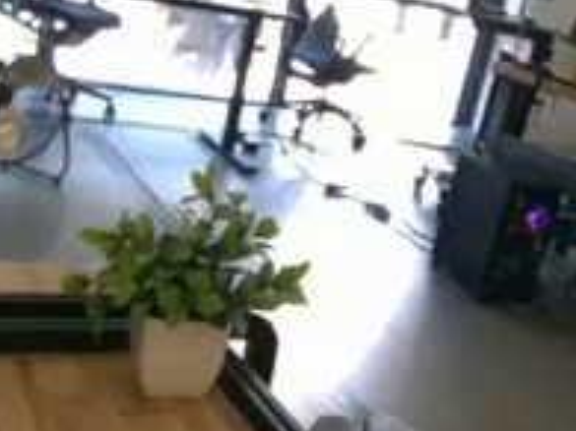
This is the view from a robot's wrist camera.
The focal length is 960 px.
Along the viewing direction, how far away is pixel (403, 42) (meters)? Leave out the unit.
5.356
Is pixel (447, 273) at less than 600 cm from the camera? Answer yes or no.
yes
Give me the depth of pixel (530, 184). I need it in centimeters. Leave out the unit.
365.9
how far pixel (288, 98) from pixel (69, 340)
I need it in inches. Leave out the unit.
179.6
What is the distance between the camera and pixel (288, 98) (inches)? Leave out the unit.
207.5
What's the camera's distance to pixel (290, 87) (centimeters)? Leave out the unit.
531.3
